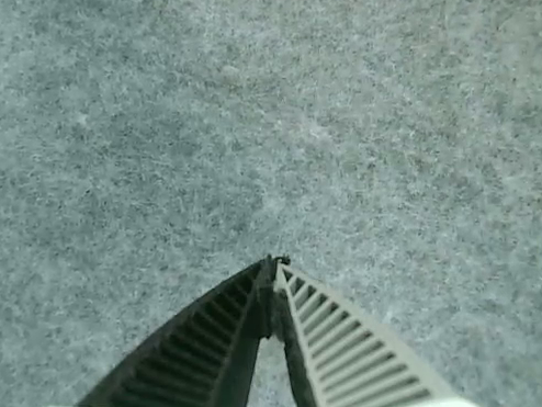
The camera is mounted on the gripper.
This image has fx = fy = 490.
The z-distance from the camera to the spot at pixel 445,211 is 173 millimetres.
The z-distance from the camera to the spot at pixel 266,214 is 178 millimetres.
The spot at pixel 198,36 appears at a camera distance of 195 millimetres.
